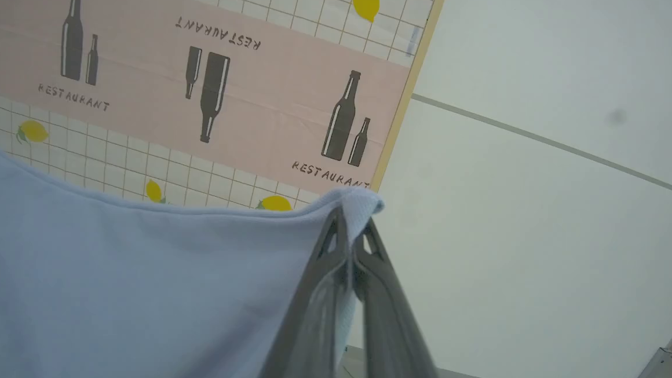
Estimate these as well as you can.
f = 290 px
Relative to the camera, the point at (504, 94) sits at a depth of 29.6 inches.
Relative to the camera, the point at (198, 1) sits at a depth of 22.4 inches.
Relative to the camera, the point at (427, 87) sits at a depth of 29.7 inches.
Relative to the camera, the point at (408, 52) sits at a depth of 22.8 inches.
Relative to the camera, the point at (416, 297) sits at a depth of 35.3 inches.
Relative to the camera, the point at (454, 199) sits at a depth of 32.3 inches.
